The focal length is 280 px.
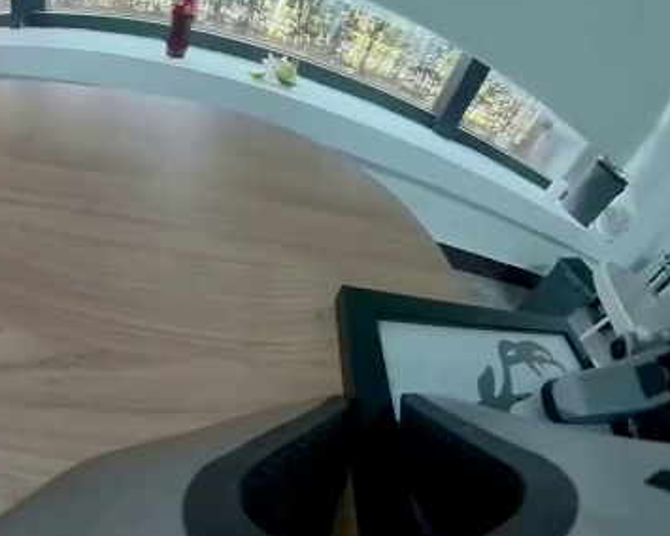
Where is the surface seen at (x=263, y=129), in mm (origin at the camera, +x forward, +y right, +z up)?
(281, -78, 145)

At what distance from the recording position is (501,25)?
63.4 cm

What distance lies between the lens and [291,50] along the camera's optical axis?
864 mm

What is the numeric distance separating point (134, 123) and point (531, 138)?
1441mm

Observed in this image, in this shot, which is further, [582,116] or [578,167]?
[578,167]

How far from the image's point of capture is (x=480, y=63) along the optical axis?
79.0cm

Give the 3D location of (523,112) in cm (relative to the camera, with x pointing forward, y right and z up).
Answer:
(97.4, 80.3, 67.9)

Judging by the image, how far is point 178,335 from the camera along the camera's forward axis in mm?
110

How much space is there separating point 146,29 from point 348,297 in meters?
1.22

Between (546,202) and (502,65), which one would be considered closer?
(502,65)

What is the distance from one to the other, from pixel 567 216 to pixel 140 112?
1395 mm

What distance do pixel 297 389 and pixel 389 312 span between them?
2.24 inches

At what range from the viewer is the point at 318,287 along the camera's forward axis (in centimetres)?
14.7

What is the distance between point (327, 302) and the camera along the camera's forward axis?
143mm

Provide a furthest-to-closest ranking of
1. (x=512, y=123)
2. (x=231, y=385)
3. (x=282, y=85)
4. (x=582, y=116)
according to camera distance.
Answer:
(x=512, y=123)
(x=582, y=116)
(x=282, y=85)
(x=231, y=385)

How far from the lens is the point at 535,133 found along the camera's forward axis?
1.03m

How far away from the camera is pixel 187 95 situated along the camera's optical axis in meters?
0.64

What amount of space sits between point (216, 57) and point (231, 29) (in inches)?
7.60

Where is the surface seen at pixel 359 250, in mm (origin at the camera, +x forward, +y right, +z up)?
(172, 15, 11)

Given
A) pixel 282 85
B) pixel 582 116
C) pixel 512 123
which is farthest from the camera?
pixel 512 123

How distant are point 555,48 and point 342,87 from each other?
0.78 m

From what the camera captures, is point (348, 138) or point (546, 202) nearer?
point (348, 138)

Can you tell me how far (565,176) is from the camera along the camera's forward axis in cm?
114.5
